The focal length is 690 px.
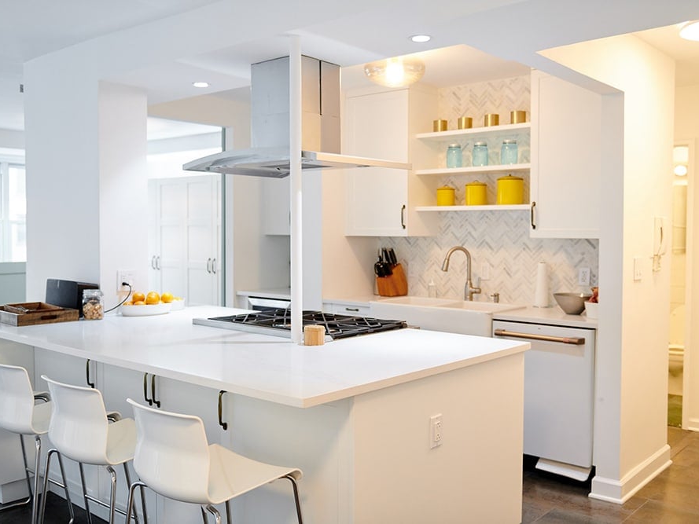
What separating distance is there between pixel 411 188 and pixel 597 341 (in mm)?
1688

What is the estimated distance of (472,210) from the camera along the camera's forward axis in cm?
489

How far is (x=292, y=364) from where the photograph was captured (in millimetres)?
2431

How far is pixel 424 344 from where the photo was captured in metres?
2.80

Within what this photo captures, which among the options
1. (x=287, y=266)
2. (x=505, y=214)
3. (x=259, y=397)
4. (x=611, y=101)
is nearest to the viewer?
(x=259, y=397)

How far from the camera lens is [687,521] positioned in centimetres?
334

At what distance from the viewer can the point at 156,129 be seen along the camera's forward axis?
7.49 meters

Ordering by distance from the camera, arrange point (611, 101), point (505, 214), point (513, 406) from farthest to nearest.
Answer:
point (505, 214) > point (611, 101) > point (513, 406)

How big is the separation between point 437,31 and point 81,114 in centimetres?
215

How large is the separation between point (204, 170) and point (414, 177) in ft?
6.12

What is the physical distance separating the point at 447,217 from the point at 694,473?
225 cm

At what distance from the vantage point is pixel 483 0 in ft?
7.92

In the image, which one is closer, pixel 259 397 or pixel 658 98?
pixel 259 397

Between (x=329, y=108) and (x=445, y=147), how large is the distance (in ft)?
6.71

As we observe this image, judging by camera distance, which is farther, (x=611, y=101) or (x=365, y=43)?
(x=611, y=101)

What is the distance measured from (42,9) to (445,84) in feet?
8.85

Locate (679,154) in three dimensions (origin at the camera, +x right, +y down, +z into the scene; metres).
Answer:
(2.50, -0.81, 5.29)

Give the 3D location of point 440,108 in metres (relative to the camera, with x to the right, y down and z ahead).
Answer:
(0.66, -1.11, 5.03)

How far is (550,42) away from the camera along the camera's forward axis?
2.83m

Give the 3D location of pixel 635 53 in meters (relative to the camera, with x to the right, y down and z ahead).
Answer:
(1.52, -1.11, 3.72)

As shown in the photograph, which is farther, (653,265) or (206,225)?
(206,225)

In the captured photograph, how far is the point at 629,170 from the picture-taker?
365cm

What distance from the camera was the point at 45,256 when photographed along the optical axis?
4.16 meters
